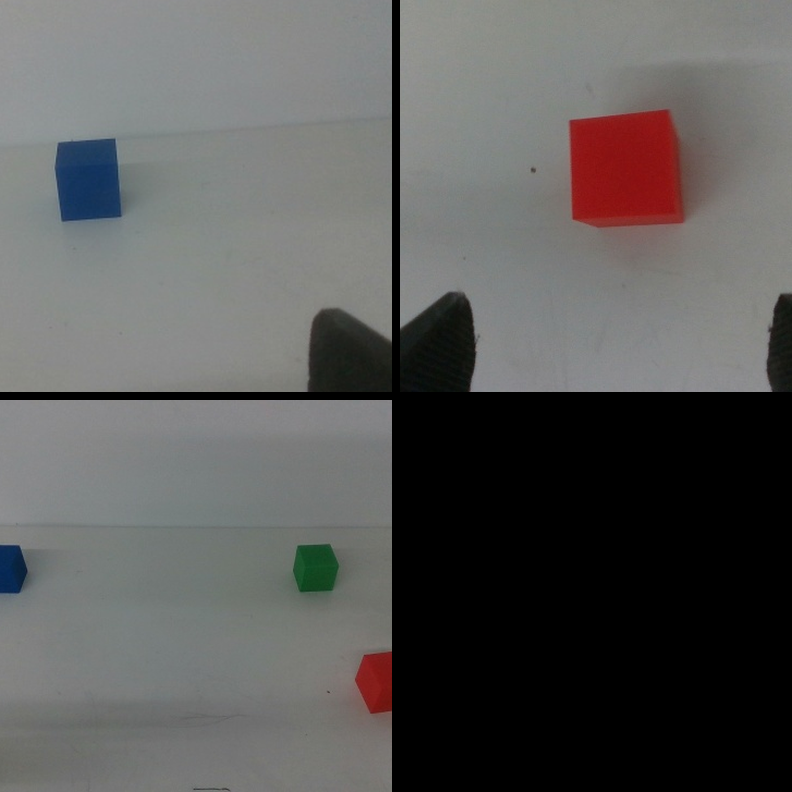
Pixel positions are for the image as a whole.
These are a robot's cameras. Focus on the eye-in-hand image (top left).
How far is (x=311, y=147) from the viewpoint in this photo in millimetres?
608

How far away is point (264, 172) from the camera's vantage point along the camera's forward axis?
564 millimetres

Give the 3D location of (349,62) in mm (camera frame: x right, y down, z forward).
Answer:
(155, -136, 635)

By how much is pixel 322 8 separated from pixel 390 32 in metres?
0.076

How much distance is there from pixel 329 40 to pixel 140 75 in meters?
0.191

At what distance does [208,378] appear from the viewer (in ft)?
1.089

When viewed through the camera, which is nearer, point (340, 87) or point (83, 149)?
point (83, 149)

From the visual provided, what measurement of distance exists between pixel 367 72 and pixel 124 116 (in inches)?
10.07

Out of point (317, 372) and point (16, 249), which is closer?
point (317, 372)

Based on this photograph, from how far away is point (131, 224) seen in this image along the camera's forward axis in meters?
0.481

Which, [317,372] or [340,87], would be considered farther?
[340,87]

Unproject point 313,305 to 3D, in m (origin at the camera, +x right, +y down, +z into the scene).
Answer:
(0.074, 0.070, 0.389)

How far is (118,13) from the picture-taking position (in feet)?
1.885

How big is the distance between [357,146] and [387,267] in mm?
210

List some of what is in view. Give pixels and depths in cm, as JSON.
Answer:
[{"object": "blue cube", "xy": [88, 180], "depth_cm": 46.5}]

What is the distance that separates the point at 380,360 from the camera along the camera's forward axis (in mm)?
97

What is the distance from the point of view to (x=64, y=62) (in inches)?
23.19

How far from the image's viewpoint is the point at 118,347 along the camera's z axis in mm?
353
